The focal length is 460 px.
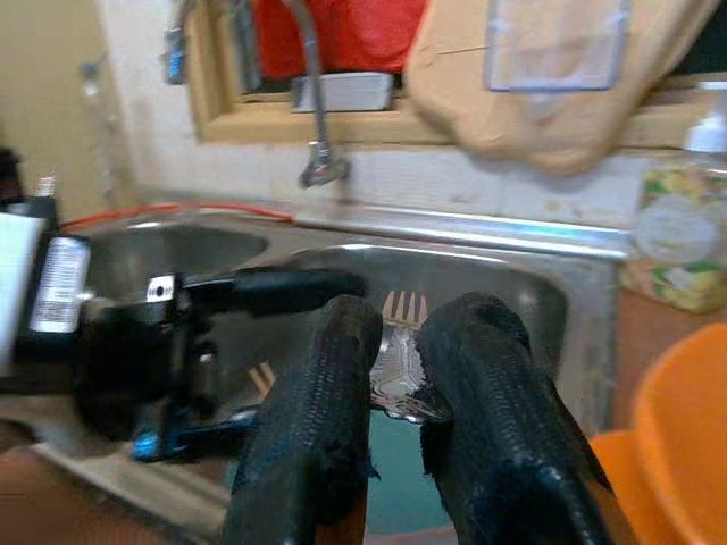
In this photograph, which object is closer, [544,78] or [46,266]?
[46,266]

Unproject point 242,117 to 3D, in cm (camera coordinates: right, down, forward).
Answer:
(-20.5, -25.6, 77.3)

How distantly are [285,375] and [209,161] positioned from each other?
0.81 m

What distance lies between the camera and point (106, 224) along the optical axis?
30.66 inches

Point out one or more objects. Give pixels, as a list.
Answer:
- metal fork (400, 309)

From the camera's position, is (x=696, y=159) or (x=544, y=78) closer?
(x=696, y=159)

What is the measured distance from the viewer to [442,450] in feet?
0.24

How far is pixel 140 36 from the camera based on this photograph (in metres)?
0.81

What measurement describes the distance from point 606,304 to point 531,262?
0.349ft

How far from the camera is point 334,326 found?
85mm

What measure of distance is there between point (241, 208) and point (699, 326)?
61.8cm

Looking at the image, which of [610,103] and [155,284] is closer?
[155,284]

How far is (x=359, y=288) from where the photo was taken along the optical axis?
0.763 feet

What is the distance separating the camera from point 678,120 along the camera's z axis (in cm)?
46.3

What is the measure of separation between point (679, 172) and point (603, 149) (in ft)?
0.42

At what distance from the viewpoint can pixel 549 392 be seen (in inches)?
2.62

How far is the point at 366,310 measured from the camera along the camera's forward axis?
3.82 inches

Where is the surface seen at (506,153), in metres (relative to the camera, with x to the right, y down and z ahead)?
(0.169, -0.136, 0.540)
